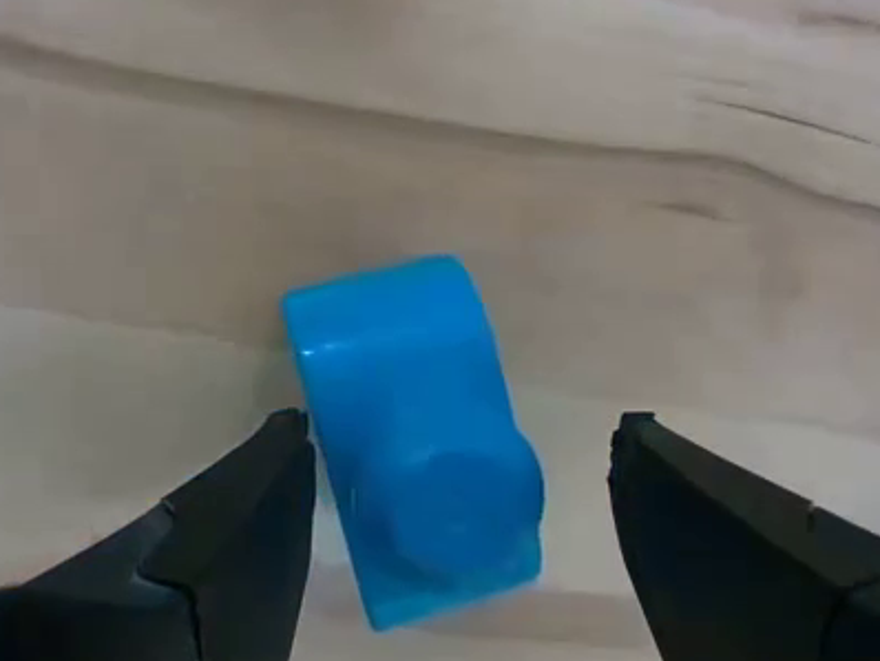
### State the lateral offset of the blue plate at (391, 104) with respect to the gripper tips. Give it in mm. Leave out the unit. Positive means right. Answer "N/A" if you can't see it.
N/A

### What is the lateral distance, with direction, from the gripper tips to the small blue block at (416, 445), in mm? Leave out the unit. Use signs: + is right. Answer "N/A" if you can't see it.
-8

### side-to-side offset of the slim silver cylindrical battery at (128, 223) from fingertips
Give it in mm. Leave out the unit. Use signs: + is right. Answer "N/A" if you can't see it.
N/A

